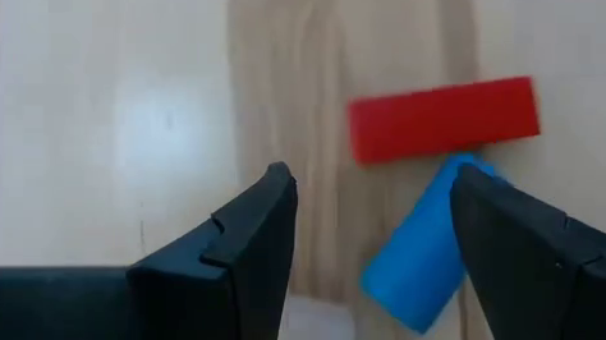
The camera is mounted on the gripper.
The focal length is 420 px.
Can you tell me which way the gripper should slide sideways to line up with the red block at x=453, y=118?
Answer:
right
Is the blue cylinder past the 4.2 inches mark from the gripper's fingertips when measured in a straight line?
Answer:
nope
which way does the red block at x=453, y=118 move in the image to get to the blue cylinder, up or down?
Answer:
down
